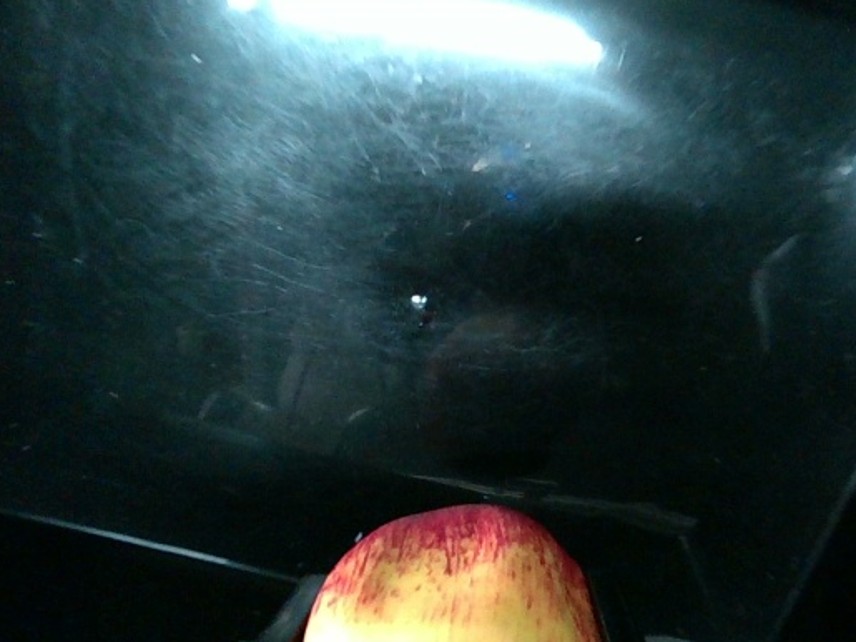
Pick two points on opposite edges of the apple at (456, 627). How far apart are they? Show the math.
Actual size ≈ 5.9 cm
Opposite edges: (305, 627), (602, 627)
Size in pixels = 602 − 305 = 297 px
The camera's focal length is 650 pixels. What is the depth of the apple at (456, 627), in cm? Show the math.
Depth = focal length × actual size ÷ size in pixels = 650 × 5.9 ÷ 297 = 12.9 cm
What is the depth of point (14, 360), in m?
0.206
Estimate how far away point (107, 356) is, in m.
0.204
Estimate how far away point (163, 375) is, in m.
0.205
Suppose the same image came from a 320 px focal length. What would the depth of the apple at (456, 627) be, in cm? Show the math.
Depth = focal length × actual size ÷ size in pixels = 320 × 5.9 ÷ 297 = 6.4 cm
